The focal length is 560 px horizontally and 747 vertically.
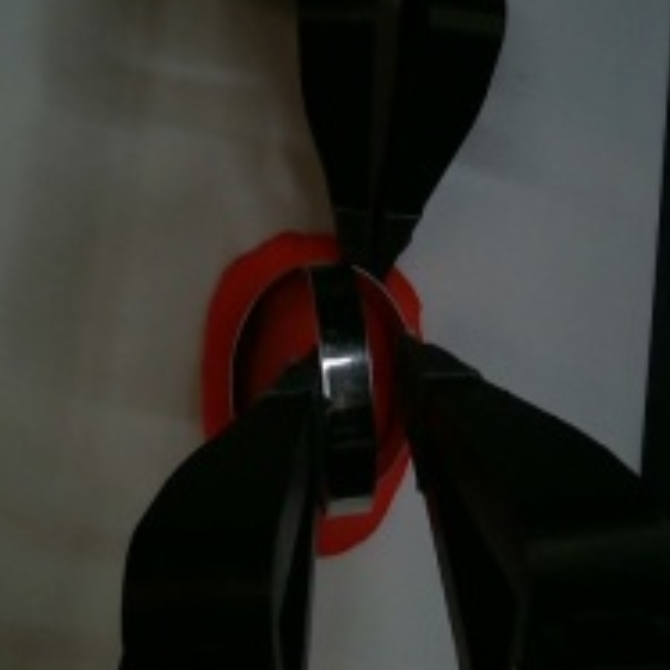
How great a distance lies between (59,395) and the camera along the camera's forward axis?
0.578 feet

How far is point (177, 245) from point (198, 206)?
12mm

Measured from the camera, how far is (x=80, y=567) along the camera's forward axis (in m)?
0.177

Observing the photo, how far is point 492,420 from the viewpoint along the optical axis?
9.7cm

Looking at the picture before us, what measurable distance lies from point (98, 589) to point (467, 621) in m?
0.123

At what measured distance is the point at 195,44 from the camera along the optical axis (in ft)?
0.604

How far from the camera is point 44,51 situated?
0.177 meters

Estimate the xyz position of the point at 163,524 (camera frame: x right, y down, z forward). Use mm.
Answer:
(-23, 19, 75)

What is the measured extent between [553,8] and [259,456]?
0.182 meters

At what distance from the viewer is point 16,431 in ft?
0.572

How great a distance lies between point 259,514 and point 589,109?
0.185 meters

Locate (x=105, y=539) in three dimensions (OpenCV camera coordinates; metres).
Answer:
(-0.072, 0.048, 0.178)

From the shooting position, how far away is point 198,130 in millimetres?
184

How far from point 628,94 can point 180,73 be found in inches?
6.50

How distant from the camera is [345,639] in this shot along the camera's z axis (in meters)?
0.188

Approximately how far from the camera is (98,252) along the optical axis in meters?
0.179

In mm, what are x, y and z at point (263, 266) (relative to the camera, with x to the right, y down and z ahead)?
(-23, -17, 181)

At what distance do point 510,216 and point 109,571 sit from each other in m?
0.162
